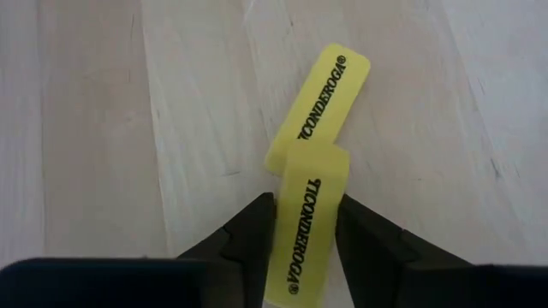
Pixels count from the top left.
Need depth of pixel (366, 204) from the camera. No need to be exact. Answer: roughly 0.11 metres
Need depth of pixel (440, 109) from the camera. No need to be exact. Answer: roughly 0.12 metres
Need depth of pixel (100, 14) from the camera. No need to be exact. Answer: roughly 0.13 metres
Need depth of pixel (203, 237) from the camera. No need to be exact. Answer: roughly 0.11 metres
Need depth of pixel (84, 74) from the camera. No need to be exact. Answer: roughly 0.12 metres
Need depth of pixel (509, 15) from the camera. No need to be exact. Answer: roughly 0.13 metres
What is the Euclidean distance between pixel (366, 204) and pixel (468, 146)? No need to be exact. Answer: roughly 0.05 metres
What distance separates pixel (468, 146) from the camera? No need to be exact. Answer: roughly 0.12 metres
